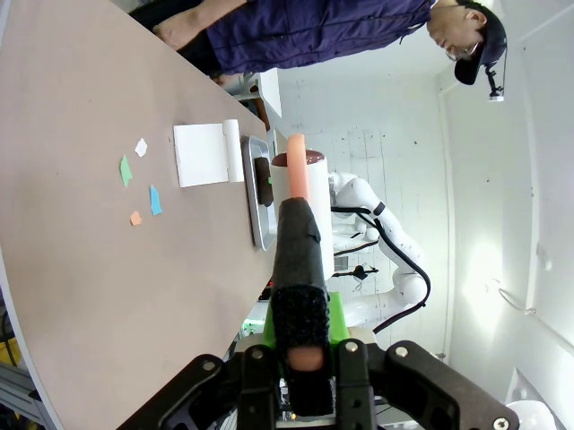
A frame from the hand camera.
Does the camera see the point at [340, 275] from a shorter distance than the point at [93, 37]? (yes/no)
No.

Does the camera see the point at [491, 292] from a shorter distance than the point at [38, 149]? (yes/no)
No.

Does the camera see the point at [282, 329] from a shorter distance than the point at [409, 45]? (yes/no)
Yes.

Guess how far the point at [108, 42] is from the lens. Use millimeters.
Around 298 mm.

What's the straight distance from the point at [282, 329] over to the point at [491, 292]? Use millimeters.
Around 3504 mm.

